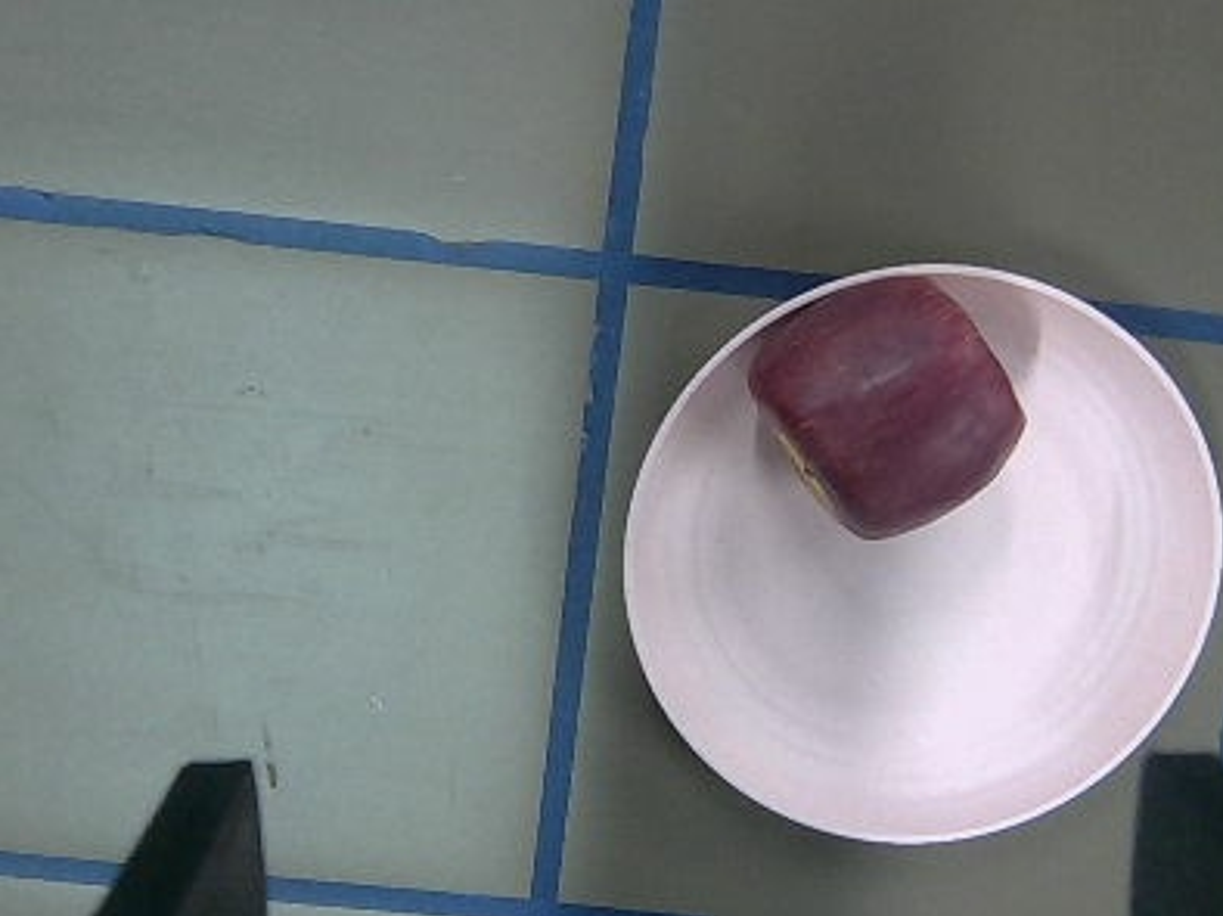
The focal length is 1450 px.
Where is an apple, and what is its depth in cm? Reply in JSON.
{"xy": [880, 383], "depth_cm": 41.7}
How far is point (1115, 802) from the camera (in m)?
0.53
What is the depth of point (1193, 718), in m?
0.52
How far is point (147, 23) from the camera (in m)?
0.47
